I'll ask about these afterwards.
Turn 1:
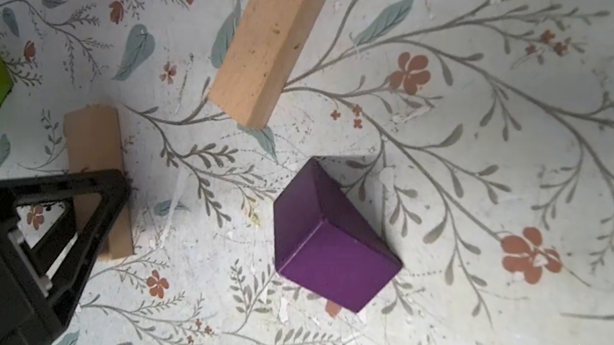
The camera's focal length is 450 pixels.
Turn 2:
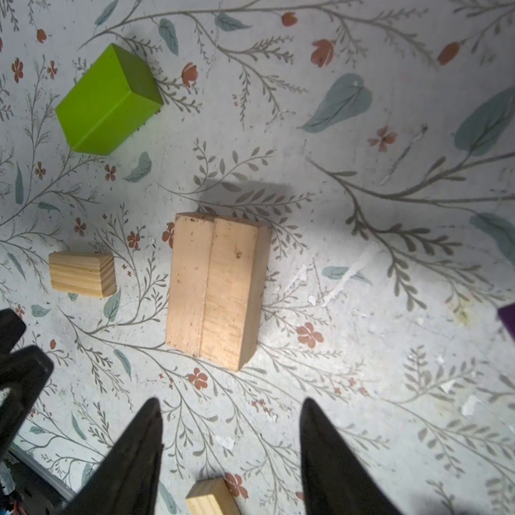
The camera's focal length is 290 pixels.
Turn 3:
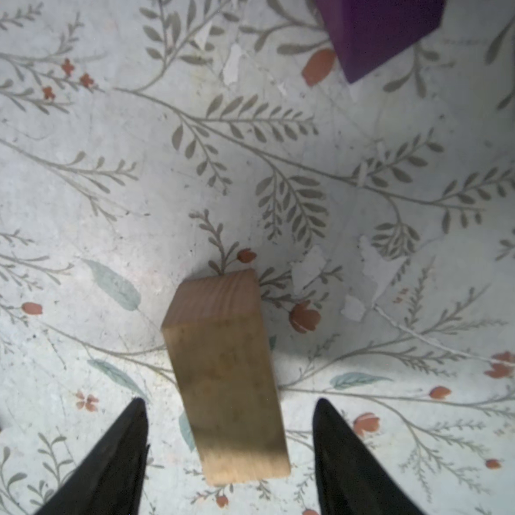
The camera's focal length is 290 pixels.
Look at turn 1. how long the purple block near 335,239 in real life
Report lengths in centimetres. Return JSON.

{"value_cm": 5.6}

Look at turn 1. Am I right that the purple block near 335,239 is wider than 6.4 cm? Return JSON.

{"value": false}

